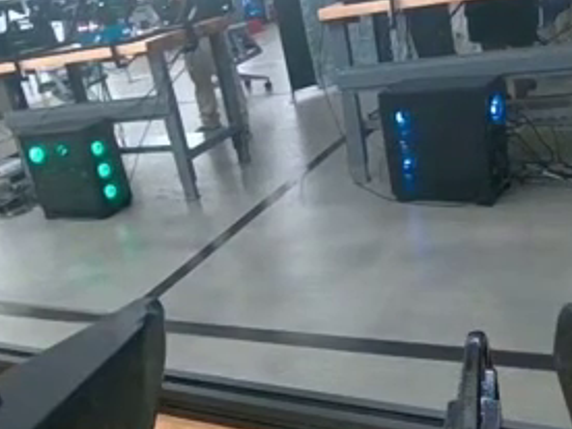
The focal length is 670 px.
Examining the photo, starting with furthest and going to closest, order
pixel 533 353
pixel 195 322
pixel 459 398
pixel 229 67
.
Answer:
pixel 229 67
pixel 195 322
pixel 533 353
pixel 459 398

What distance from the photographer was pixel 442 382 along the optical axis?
1786 mm

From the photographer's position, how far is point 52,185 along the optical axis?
12.132 ft

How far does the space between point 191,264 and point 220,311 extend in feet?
1.595

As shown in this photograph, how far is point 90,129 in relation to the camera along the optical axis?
138.08 inches

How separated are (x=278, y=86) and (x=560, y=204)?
3.213 metres

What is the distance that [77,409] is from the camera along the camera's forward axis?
76mm

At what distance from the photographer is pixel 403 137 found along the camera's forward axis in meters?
2.958

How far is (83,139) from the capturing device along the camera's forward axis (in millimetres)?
3512

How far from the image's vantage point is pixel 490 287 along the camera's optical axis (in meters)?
2.195

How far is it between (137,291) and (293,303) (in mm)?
714

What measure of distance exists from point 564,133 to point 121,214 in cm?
230.9

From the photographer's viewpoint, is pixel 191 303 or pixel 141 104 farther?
pixel 141 104

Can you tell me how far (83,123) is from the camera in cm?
353.0

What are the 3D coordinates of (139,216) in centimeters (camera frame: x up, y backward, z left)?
(-1.3, -352.4, 75.6)

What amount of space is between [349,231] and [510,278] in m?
0.797

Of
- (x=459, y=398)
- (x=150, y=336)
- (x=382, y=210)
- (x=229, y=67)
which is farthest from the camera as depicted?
(x=229, y=67)

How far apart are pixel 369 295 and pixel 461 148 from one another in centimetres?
87.9

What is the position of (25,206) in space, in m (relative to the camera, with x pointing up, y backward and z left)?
(0.047, -4.046, 1.546)

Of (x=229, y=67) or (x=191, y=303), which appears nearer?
(x=191, y=303)

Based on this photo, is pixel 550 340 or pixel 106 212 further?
pixel 106 212

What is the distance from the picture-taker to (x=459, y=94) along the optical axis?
2.714 metres

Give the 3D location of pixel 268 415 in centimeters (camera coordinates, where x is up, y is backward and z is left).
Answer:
(-11.0, -36.6, 0.9)
